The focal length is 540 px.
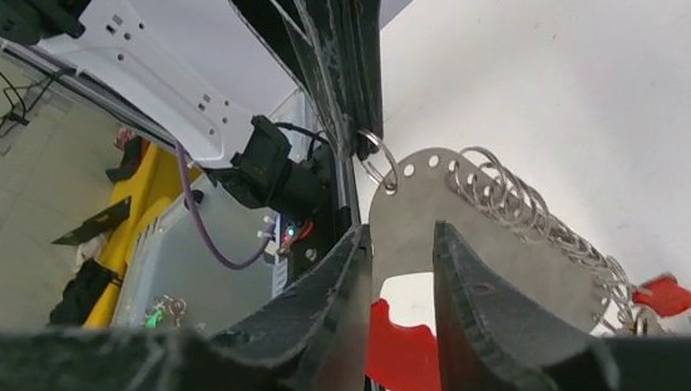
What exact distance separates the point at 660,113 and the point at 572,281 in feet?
0.76

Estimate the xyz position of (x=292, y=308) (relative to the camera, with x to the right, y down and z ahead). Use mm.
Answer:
(-8, 18, 88)

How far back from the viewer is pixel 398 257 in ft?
0.59

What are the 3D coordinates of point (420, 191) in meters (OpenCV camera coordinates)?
(0.025, -0.002, 0.178)

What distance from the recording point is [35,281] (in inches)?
109.06

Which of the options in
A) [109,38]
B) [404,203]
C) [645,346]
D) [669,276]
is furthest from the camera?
[109,38]

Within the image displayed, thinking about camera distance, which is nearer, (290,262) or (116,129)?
(290,262)

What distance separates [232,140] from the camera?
0.61 m

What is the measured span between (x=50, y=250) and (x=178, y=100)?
8.887 feet

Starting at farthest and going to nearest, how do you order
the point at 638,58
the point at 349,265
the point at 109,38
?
1. the point at 109,38
2. the point at 638,58
3. the point at 349,265

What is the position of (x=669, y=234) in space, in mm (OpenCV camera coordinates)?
(207, 26, 325)

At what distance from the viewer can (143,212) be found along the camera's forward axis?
2.86 metres

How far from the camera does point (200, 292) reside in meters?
0.80

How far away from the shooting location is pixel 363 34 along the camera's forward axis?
156 mm

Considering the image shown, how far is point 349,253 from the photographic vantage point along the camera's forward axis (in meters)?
0.12

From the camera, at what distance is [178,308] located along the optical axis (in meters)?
0.82

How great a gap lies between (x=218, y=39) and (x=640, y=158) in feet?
2.17

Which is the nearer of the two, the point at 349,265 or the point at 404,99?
the point at 349,265

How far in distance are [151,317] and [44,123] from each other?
279.6 cm

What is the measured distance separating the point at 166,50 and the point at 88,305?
7.410 ft

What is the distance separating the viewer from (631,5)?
44.2 centimetres

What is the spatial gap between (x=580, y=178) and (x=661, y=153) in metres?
0.06

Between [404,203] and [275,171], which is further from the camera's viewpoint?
[275,171]
